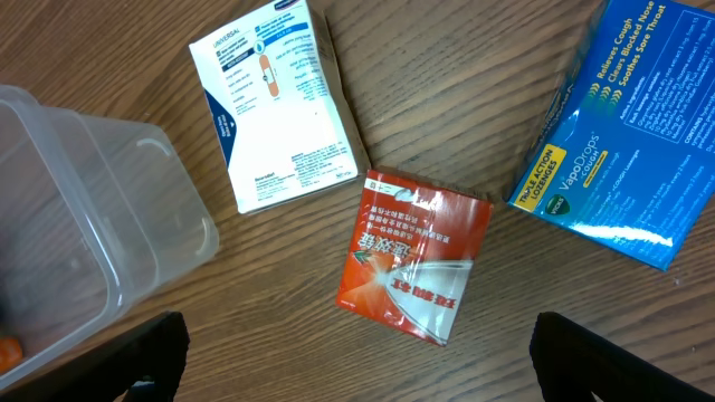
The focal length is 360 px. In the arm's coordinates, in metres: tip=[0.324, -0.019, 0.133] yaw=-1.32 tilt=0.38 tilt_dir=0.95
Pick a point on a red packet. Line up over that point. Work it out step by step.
Red packet: at (420, 225)
Spot straight below the gripper: (405, 234)
Offset right in the image ~ 0.009 m
Offset up in the image ~ 0.006 m
Image right, in the arm's axes = (cos(yaw), sin(yaw)) = (cos(-1.32), sin(-1.32)) = (0.248, -0.969)
Image up, in the arm's axes = (-sin(yaw), cos(yaw)) = (0.969, 0.248)
Move = offset right * image right + offset up * image up = 0.009 * (0.248, -0.969) + 0.006 * (0.969, 0.248) = (0.008, -0.007) m
Target = tip + move = (0.324, -0.019) + (0.008, -0.007) = (0.332, -0.026) m
Distance to move = sqrt(0.008**2 + (-0.007)**2) = 0.011 m
Already lined up (within 0.02 m)? 0.011 < 0.02, so yes
